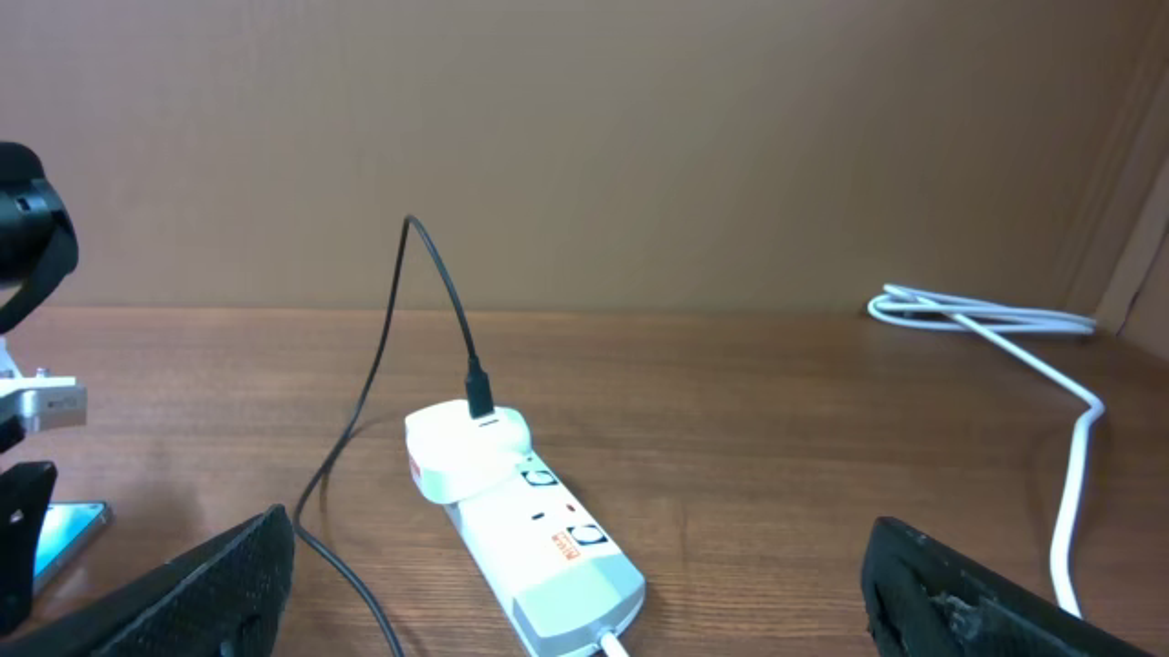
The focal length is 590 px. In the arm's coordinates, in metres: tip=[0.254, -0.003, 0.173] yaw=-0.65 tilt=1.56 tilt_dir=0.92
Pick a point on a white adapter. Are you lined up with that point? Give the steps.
White adapter: at (567, 581)
Going straight down, the gripper lands: below the image
Error right in the image ≈ -0.006 m
Error up in the image ≈ 0.136 m
Image right, in the arm's axes = (cos(yaw), sin(yaw)) = (cos(-0.65), sin(-0.65)) = (0.796, -0.605)
Image up, in the arm's axes = (-sin(yaw), cos(yaw)) = (0.605, 0.796)
Move = error right × image right + error up × image up = -0.006 × (0.796, -0.605) + 0.136 × (0.605, 0.796) = (0.078, 0.112) m
New position = tip + move = (0.254, -0.003) + (0.078, 0.112) = (0.332, 0.109) m
Distance to move = √(0.078² + 0.112²) = 0.136 m
Lined up (within 0.02 m)? 0.136 ≥ 0.02, so no
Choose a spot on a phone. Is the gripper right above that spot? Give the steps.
Phone: at (75, 519)
Going straight down, the gripper lands: below the image
Error right in the image ≈ -0.296 m
Error up in the image ≈ 0.189 m
Image right, in the arm's axes = (cos(yaw), sin(yaw)) = (cos(-0.65), sin(-0.65)) = (0.796, -0.605)
Image up, in the arm's axes = (-sin(yaw), cos(yaw)) = (0.605, 0.796)
Move = error right × image right + error up × image up = -0.296 × (0.796, -0.605) + 0.189 × (0.605, 0.796) = (-0.121, 0.330) m
New position = tip + move = (0.254, -0.003) + (-0.121, 0.330) = (0.133, 0.327) m
Distance to move = √((-0.121)² + 0.330²) = 0.351 m
Lined up (within 0.02 m)? 0.351 ≥ 0.02, so no
